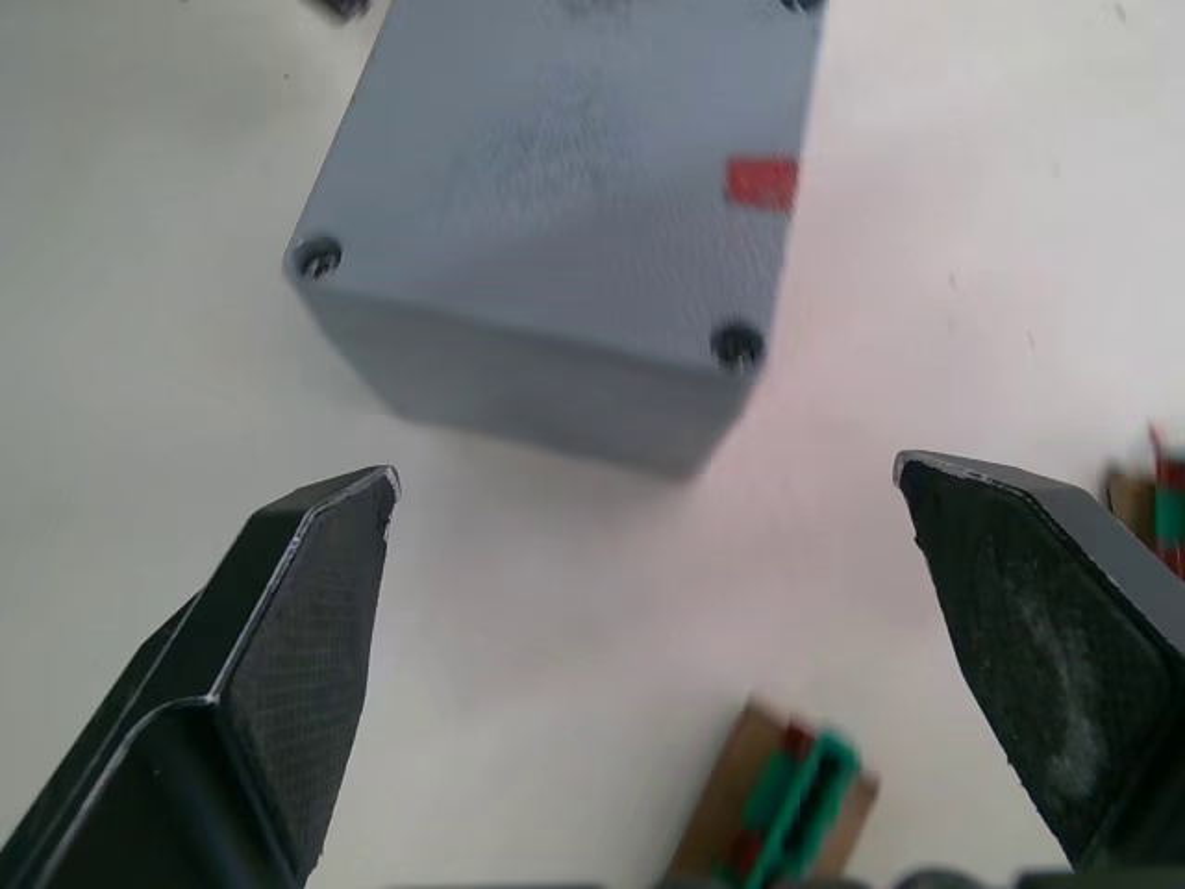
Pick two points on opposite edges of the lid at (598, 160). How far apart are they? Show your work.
Physical span ≈ 7.0 cm
Opposite edges: (345, 117), (792, 193)
Span in the image = √((792 - 345)² + (193 - 117)²) = 453 px
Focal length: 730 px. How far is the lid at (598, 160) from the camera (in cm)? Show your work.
Depth = focal length × physical span / span in the image = 730 × 7.0 / 453 = 11.3 cm
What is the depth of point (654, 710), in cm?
13.8
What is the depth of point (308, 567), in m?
0.071
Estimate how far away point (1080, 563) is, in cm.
6.6
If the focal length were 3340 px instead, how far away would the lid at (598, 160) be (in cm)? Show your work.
Depth = focal length × physical span / span in the image = 3340 × 7.0 / 453 = 51.6 cm
